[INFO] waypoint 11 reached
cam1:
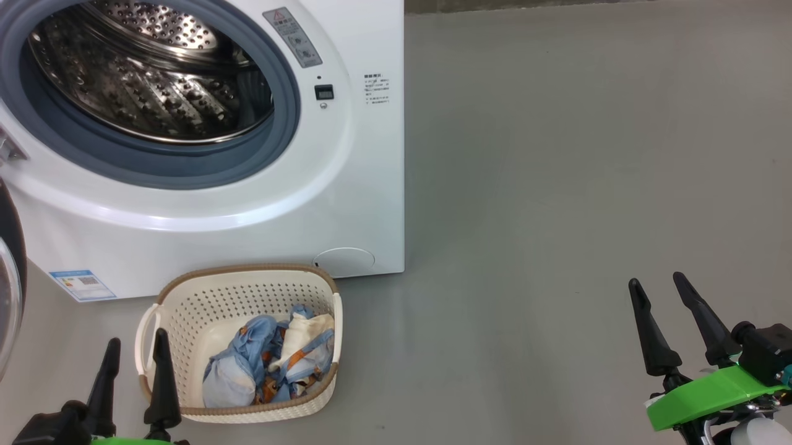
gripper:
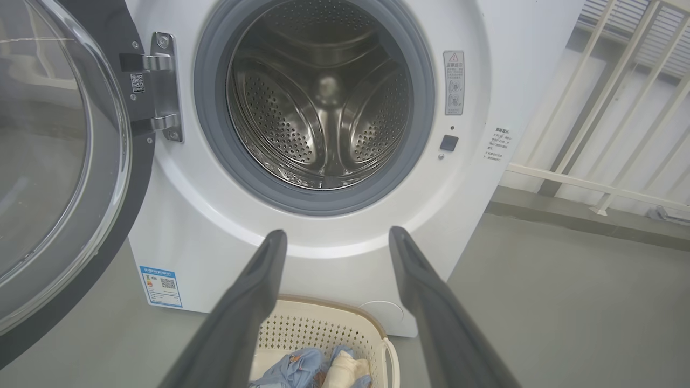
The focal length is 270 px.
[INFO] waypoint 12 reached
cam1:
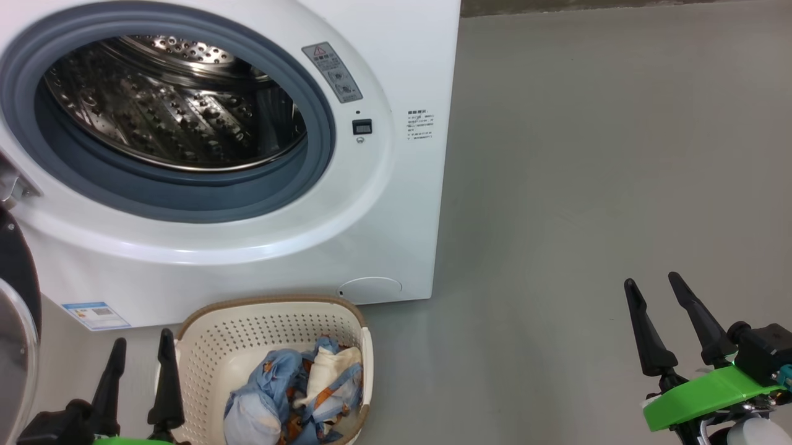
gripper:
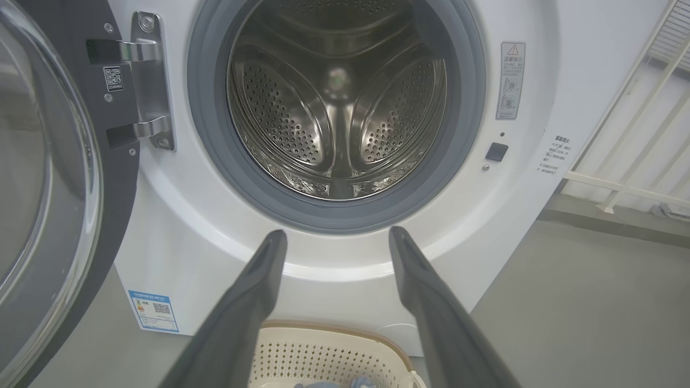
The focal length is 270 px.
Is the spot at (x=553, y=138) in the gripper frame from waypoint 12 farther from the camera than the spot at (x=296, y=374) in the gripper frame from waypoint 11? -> no
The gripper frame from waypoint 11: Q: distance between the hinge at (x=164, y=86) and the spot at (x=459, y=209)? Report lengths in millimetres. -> 440 mm
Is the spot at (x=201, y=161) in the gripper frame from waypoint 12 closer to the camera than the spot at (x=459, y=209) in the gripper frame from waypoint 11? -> yes
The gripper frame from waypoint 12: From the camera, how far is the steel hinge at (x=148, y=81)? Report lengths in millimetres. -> 240 mm
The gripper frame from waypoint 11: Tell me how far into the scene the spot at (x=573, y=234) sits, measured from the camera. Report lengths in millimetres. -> 1166 mm
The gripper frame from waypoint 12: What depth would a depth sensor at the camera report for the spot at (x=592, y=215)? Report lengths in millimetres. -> 1172 mm
